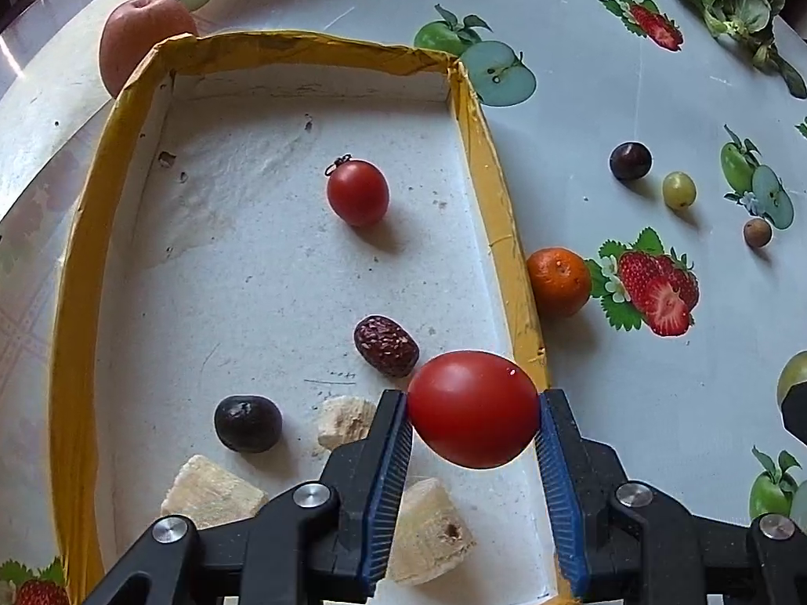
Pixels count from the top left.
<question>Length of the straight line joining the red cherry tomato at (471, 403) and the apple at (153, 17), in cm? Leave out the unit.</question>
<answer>27.8</answer>
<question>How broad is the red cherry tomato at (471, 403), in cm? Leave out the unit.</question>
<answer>3.1</answer>
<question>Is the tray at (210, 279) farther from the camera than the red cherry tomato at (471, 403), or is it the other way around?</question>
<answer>tray</answer>
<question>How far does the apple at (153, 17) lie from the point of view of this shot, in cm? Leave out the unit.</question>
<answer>20.6</answer>
